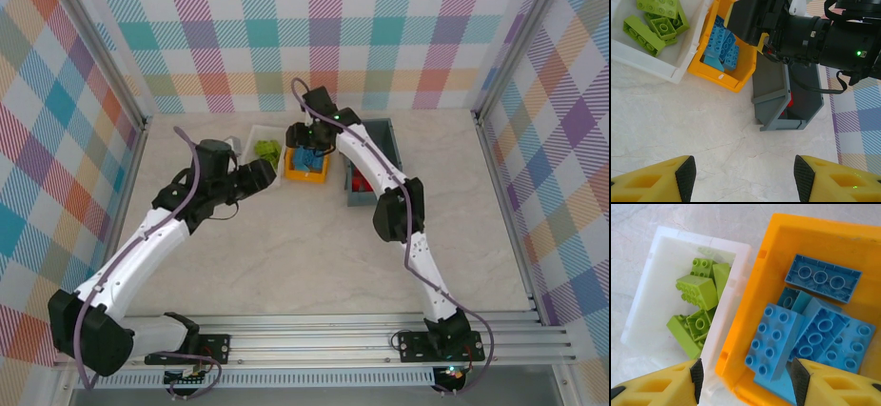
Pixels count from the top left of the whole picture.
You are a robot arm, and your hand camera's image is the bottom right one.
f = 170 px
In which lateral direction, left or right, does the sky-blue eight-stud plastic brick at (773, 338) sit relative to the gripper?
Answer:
right
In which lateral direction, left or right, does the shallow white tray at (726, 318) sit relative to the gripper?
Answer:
left
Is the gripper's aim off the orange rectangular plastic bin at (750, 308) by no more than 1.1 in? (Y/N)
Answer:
Y.
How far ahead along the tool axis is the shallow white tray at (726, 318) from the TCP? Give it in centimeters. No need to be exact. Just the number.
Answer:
5
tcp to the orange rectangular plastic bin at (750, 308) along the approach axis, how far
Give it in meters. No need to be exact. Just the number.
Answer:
0.05
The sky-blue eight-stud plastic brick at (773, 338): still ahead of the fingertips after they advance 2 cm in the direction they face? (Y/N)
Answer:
Y.
